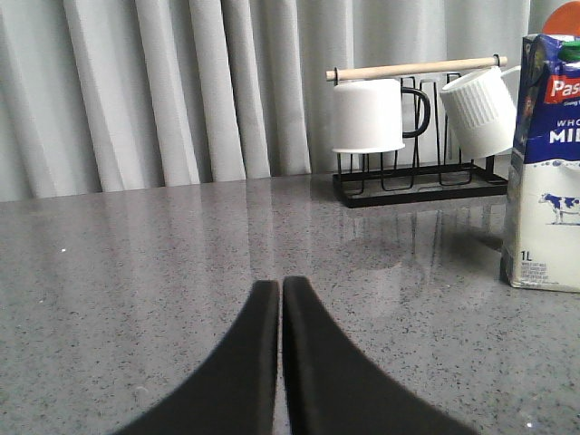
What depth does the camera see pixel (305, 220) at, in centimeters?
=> That's 57 centimetres.
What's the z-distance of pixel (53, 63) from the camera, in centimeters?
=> Close to 73 centimetres.
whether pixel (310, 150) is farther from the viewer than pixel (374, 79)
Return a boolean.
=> True
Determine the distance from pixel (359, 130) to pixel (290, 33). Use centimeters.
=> My estimate is 26 centimetres.
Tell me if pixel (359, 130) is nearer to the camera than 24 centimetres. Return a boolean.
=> False
